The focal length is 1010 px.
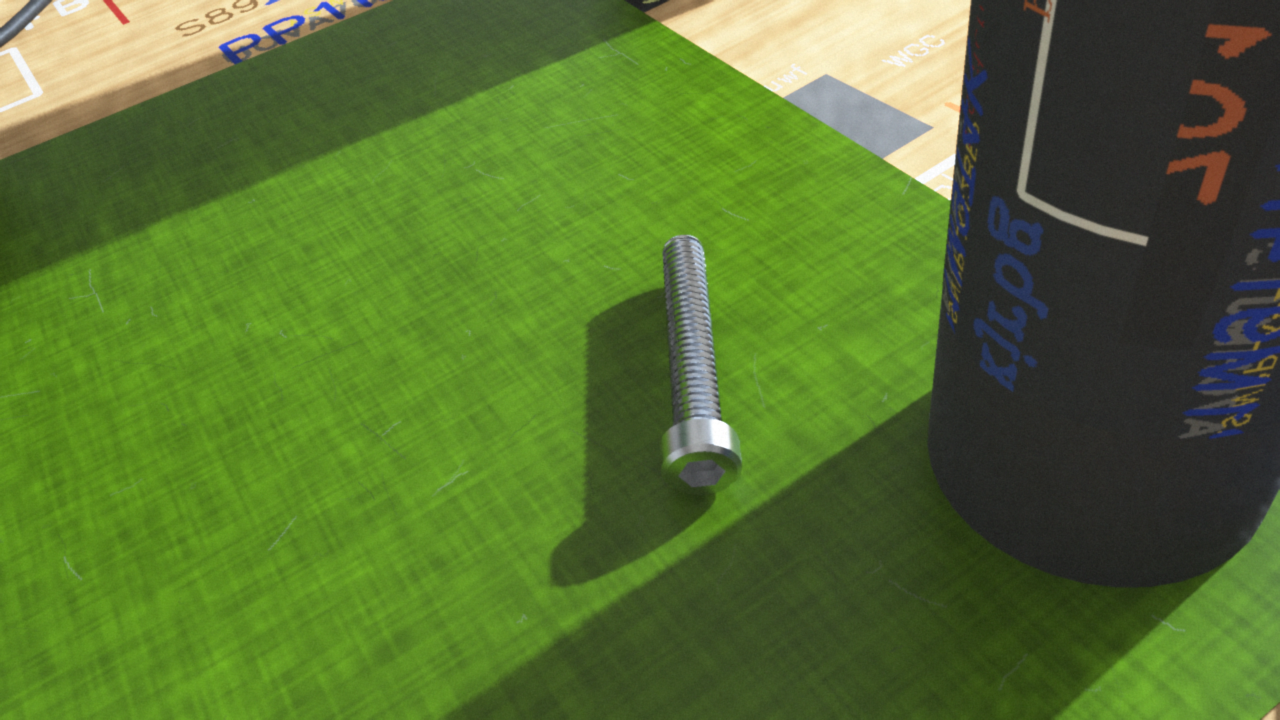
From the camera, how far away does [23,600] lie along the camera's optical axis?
202 mm

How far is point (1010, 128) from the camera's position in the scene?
127 millimetres

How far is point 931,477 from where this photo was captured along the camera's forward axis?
7.56 inches

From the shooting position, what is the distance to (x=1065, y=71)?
11.5 cm

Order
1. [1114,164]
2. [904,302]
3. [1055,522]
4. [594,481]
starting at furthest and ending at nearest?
[904,302] → [594,481] → [1055,522] → [1114,164]

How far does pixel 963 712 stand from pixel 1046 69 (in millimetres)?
100

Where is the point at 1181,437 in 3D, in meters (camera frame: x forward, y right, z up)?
(0.142, 0.077, -0.011)

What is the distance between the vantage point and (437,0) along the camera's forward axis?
1.198 ft

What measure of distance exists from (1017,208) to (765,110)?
163mm

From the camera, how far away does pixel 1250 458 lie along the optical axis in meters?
0.147

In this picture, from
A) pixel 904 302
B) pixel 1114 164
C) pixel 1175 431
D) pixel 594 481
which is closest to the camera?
pixel 1114 164

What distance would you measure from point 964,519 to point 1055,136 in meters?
0.085

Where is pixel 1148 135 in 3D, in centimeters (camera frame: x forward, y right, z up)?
(11.2, 5.7, 2.5)

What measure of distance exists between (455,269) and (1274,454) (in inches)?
7.12

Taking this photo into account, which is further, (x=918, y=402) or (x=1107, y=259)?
(x=918, y=402)

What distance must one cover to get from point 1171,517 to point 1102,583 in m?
0.021

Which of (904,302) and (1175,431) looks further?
(904,302)

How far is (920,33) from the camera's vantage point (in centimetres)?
30.5

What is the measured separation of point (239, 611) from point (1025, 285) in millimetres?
153

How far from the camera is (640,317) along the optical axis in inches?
9.22

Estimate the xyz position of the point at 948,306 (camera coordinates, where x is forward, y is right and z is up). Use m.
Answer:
(0.163, 0.050, 0.009)

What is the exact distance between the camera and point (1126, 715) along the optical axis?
15.6 centimetres
